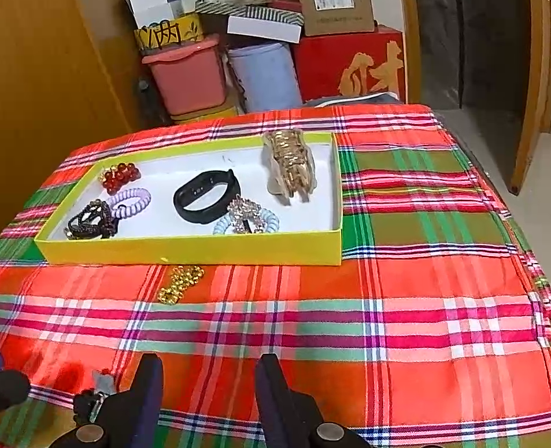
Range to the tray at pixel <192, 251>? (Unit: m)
Estimated at 0.265 meters.
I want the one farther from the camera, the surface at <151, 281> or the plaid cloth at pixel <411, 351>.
The farther one is the surface at <151, 281>.
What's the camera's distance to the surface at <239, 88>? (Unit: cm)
It's roughly 107.5 centimeters from the lens.
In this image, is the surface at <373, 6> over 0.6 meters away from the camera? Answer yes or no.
Yes
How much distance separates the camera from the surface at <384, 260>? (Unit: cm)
25.5 centimeters from the camera.
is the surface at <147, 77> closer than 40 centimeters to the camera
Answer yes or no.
No
